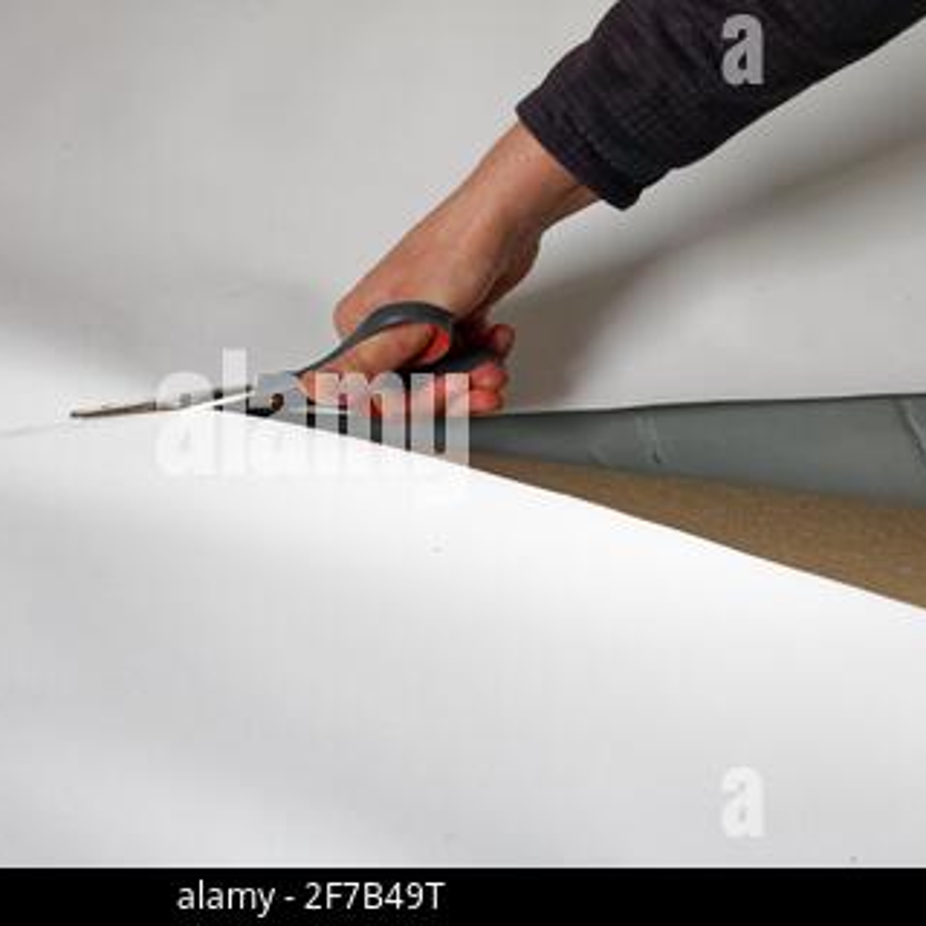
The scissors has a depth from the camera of 99.0 centimetres.
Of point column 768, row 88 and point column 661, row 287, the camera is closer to point column 768, row 88.
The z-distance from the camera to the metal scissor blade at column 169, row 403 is 99.4 centimetres.
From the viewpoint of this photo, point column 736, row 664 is 82.9 centimetres away.
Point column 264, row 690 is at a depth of 85.9 centimetres.
